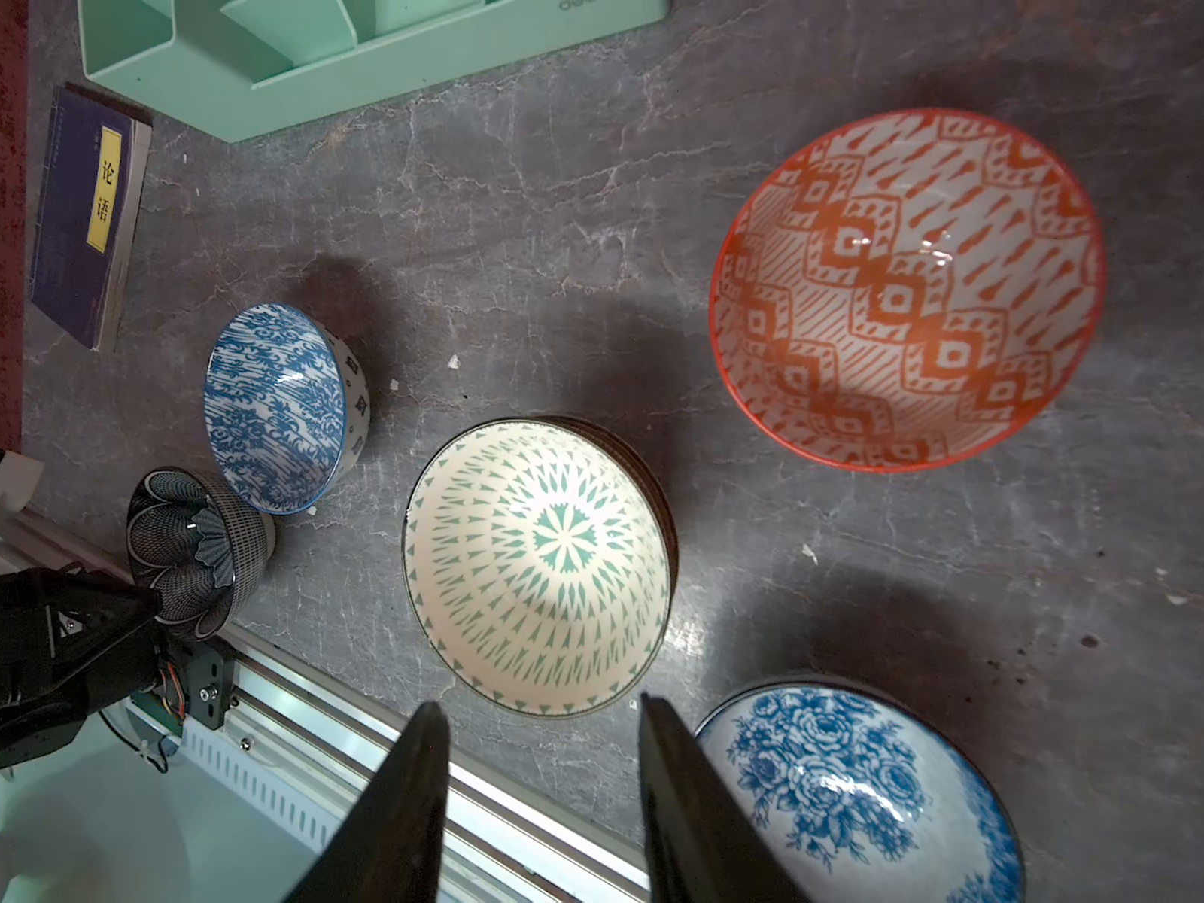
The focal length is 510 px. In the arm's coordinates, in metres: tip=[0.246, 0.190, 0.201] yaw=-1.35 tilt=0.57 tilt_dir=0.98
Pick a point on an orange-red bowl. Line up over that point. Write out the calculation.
Orange-red bowl: pixel (910, 290)
Going straight down, the gripper lands at: (654, 569)
Offset right in the picture ≈ 0.092 m
Offset up in the picture ≈ 0.103 m
Picture right, in the arm's axes = (cos(yaw), sin(yaw)) = (cos(-1.35), sin(-1.35)) = (0.219, -0.976)
Picture up, in the arm's axes = (-sin(yaw), cos(yaw)) = (0.976, 0.219)
Move = offset right × picture right + offset up × picture up = 0.092 × (0.219, -0.976) + 0.103 × (0.976, 0.219) = (0.121, -0.067) m
Goal = tip + move = (0.246, 0.190) + (0.121, -0.067) = (0.367, 0.123) m
Length of the move = √(0.121² + (-0.067)²) = 0.138 m
Already lined up (within 0.02 m)? 0.138 ≥ 0.02, so no
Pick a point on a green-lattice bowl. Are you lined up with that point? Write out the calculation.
Green-lattice bowl: pixel (537, 564)
Going straight down, the gripper lands at: (654, 569)
Offset right in the picture ≈ -0.066 m
Offset up in the picture ≈ -0.017 m
Picture right, in the arm's axes = (cos(yaw), sin(yaw)) = (cos(-1.35), sin(-1.35)) = (0.219, -0.976)
Picture up, in the arm's axes = (-sin(yaw), cos(yaw)) = (0.976, 0.219)
Move = offset right × picture right + offset up × picture up = -0.066 × (0.219, -0.976) + (-0.017) × (0.976, 0.219) = (-0.031, 0.061) m
Goal = tip + move = (0.246, 0.190) + (-0.031, 0.061) = (0.215, 0.251) m
Length of the move = √((-0.031)² + 0.061²) = 0.068 m
Lined up (within 0.02 m)? 0.068 ≥ 0.02, so no
